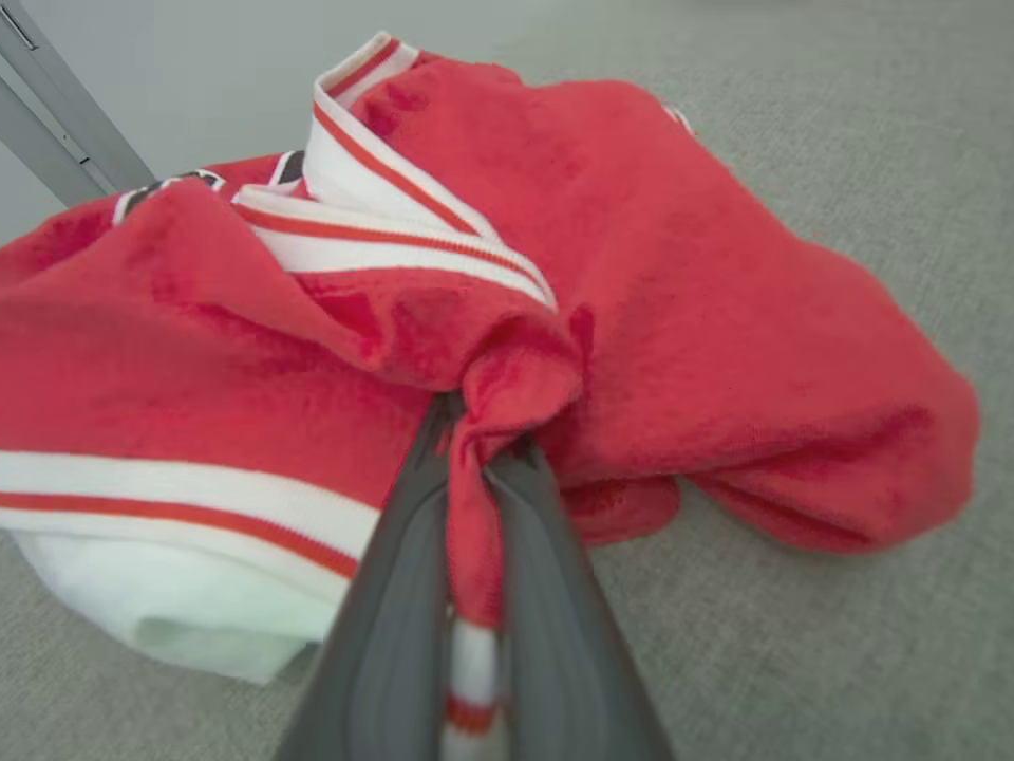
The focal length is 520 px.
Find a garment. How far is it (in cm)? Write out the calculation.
Location: (188, 403)
Endpoints: (34, 564), (780, 224)
Size in pixels = √((780 - 34)² + (564 - 224)²) = 820 px
Real size ≈ 17.8 cm
Distance from the camera = focal length × real size / size in pixels = 520 × 17.8 / 820 = 11.3 cm
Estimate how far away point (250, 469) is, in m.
0.104
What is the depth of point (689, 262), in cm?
10.9
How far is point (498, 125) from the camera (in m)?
0.156
